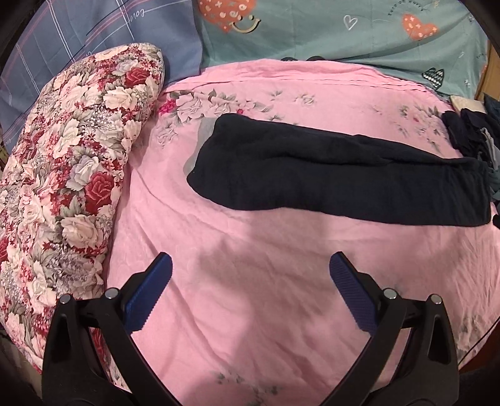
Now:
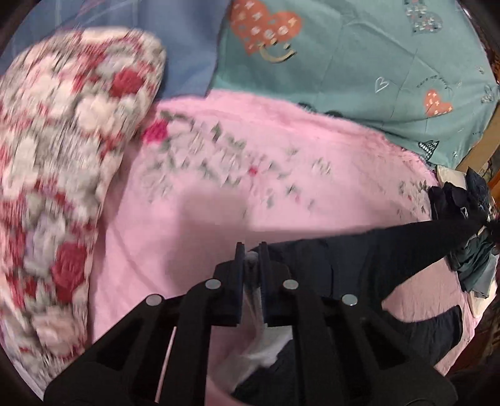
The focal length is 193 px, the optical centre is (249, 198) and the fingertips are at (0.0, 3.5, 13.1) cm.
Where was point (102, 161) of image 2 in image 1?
[125, 124]
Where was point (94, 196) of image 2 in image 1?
[120, 144]
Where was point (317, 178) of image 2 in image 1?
[300, 107]
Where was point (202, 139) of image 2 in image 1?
[201, 101]
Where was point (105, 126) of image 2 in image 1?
[124, 104]
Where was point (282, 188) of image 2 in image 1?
[266, 118]
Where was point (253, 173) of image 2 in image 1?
[240, 112]
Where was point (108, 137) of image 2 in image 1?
[128, 110]
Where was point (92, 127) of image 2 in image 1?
[116, 106]
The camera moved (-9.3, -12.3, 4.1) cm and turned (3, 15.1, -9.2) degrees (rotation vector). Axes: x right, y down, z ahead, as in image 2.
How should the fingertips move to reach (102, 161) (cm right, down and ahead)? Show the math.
Same point in image 1: (125, 124)
Lens distortion: too large to triangulate
Estimated depth: about 19.4 cm
Right of the camera: about -19.2 cm
Down from the camera: about -4.8 cm
From the fingertips = (right, down, depth) - fingertips = (-19.2, -4.8, 19.4) - (0.0, 3.5, 13.1) = (-19.2, -8.3, 6.3) cm
Is that point where the fingertips would close? no
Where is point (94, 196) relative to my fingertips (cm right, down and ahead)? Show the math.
Same point in image 1: (120, 144)
Lens distortion: too large to triangulate
Estimated depth: about 18.1 cm
Right of the camera: about -19.2 cm
Down from the camera: about -0.3 cm
From the fingertips = (right, down, depth) - fingertips = (-19.2, -0.3, 18.1) - (0.0, 3.5, 13.1) = (-19.2, -3.8, 5.0) cm
Is that point where the fingertips would close? no
